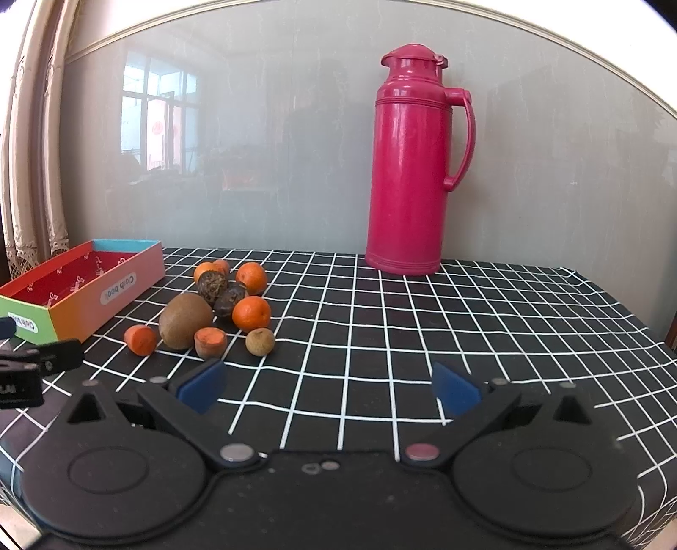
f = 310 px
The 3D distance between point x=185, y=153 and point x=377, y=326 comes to 52 cm.
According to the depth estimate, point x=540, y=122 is 48 cm from the camera.
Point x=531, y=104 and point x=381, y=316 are 55 cm apart.
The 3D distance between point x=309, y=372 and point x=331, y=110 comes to 47 cm.
